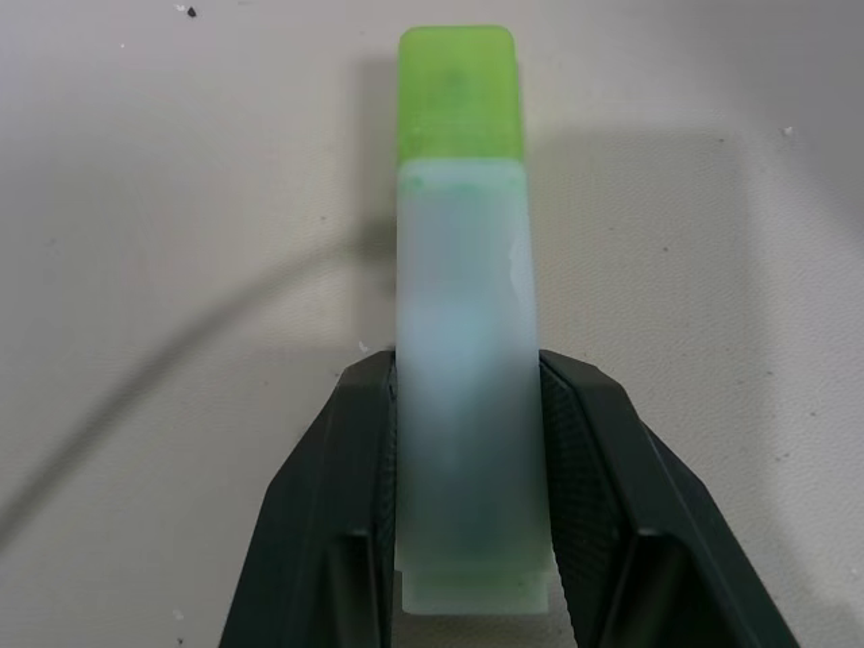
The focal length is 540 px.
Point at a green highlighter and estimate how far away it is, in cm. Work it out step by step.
Location: (462, 351)
Opposite edges: (397, 320), (535, 320)
Size in the image = 535 − 397 = 138 px
Real size ≈ 2.4 cm
Distance = focal length × real size / size in the image = 540 × 2.4 / 138 = 9.4 cm
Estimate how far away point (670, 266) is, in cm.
10.9
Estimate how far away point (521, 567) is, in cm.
8.1
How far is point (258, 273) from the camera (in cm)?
11.1
